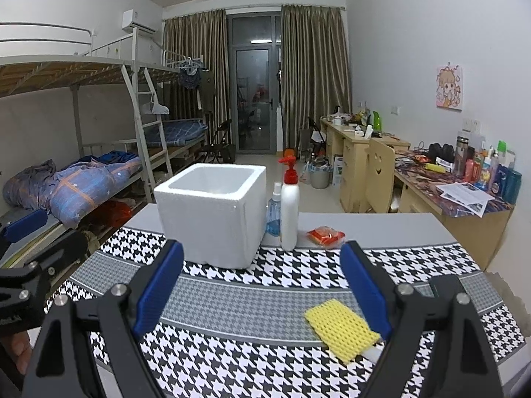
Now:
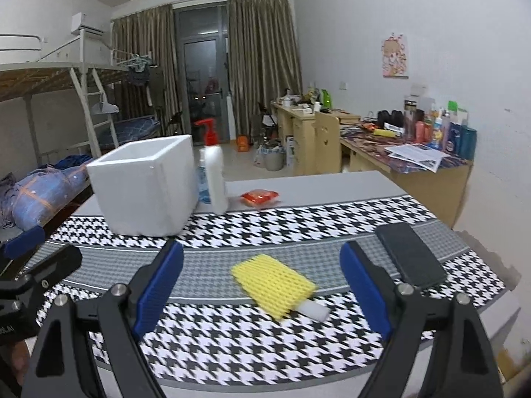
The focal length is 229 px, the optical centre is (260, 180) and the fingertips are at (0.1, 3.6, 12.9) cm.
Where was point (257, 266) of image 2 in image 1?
[328, 311]
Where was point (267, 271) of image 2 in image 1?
[338, 317]
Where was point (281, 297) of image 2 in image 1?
[350, 342]
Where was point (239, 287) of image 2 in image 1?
[311, 331]
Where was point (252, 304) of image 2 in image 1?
[323, 347]
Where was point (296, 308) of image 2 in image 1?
[362, 353]
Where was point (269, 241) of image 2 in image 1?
[337, 284]
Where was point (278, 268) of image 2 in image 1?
[349, 316]
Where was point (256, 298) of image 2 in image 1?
[327, 342]
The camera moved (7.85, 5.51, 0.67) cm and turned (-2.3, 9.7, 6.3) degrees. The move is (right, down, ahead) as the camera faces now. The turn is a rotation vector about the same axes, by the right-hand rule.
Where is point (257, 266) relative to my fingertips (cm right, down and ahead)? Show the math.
Same point in image 1: (328, 311)
Lens distortion: too large to triangulate
Depth ≈ 30.4 cm
Right of the camera ≈ -0.5 cm
Down from the camera ≈ 11.9 cm
Offset = (right, down, depth) − fingertips = (-0.5, 11.9, 30.4) − (0.1, 3.6, 12.9) = (-0.6, 8.3, 17.5) cm
Between the fingers? no
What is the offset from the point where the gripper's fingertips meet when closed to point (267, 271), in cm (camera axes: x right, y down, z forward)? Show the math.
Same point in image 1: (338, 317)
Lens distortion: too large to triangulate
Depth ≈ 29.0 cm
Right of the camera ≈ 0.9 cm
Down from the camera ≈ 12.2 cm
Offset = (right, down, depth) − fingertips = (0.9, 12.2, 29.0) − (0.1, 3.6, 12.9) = (0.8, 8.6, 16.1) cm
Between the fingers? no
